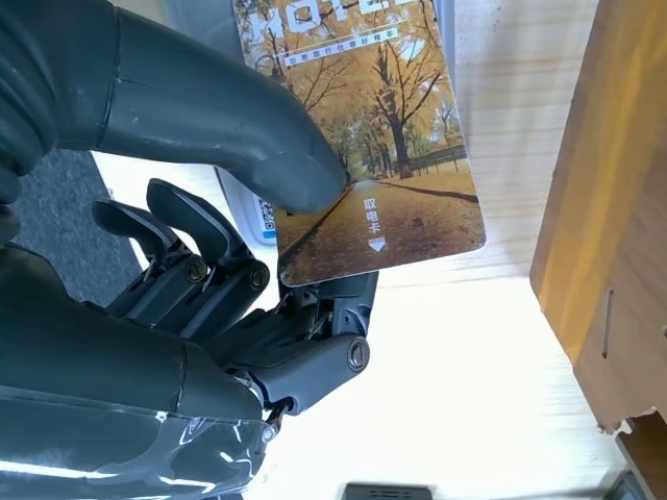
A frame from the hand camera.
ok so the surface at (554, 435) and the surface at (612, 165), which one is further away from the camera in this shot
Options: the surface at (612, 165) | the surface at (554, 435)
the surface at (554, 435)
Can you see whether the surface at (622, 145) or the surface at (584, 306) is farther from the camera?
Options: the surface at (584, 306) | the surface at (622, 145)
the surface at (584, 306)
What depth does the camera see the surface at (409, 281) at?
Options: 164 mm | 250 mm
250 mm
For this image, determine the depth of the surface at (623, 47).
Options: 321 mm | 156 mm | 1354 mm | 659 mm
156 mm
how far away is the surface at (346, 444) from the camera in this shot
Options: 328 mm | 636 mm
328 mm
